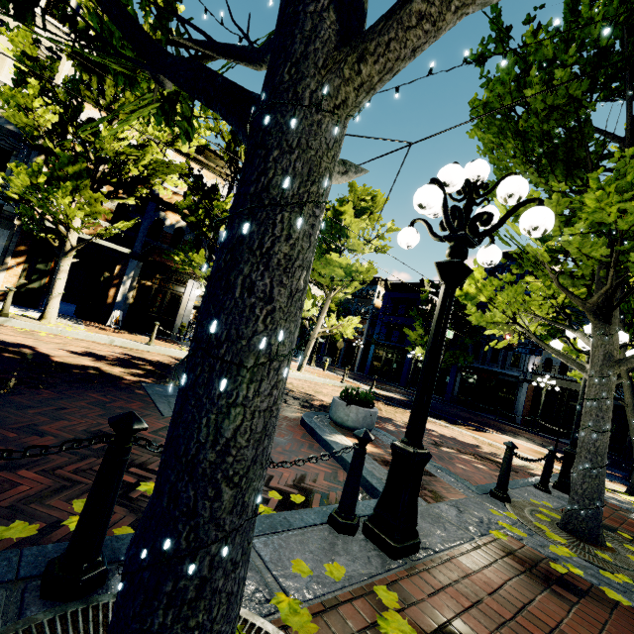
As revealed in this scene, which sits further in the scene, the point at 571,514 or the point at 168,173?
the point at 168,173

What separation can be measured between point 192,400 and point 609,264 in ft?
16.4

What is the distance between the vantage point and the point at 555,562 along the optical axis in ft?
11.1

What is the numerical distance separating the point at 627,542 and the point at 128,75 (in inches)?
314

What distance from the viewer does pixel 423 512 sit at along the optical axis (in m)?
3.63

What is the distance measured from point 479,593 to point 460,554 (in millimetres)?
526

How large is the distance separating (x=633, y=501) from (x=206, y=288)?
10.8 metres

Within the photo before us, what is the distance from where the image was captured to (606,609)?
2.76 metres

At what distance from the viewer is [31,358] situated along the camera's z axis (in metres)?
6.12

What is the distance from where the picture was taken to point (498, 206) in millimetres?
3895

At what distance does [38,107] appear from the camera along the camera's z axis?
9336mm

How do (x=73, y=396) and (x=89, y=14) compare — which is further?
(x=73, y=396)

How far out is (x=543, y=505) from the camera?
200 inches

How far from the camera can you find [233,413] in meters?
0.83

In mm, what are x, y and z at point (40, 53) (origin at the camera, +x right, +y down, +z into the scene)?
(-10427, -9904, 11938)

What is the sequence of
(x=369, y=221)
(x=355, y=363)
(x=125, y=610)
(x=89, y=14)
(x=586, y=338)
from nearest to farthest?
(x=125, y=610) < (x=89, y=14) < (x=586, y=338) < (x=369, y=221) < (x=355, y=363)

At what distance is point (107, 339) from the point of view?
10211 millimetres

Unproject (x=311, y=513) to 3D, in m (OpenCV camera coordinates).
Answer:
(-0.05, 1.81, 2.93)

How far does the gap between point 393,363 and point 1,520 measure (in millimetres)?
33952

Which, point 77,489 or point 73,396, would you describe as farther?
point 73,396

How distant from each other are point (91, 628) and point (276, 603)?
917 millimetres

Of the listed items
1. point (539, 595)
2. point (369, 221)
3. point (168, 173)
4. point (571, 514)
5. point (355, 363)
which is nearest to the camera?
point (539, 595)

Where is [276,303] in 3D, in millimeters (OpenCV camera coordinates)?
(-110, -37, 873)
